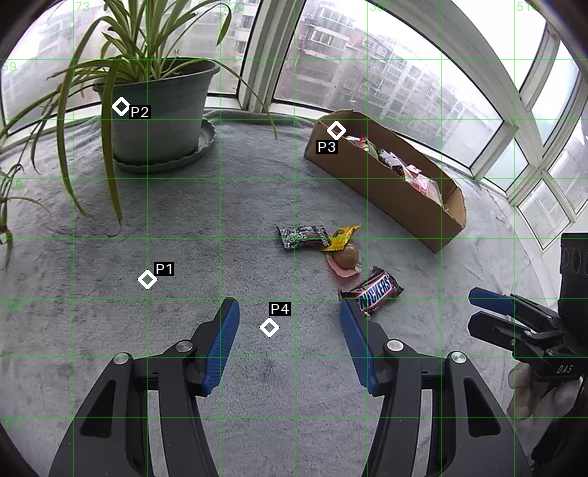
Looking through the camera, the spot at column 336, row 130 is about 36.4 cm away.
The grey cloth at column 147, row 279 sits 15.5 cm from the camera.
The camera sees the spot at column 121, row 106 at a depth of 14.0 cm.
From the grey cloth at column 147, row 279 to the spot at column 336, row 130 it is 37.1 cm.
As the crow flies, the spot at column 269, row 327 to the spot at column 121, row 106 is 24.3 cm.
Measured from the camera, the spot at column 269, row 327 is 16.4 cm away.
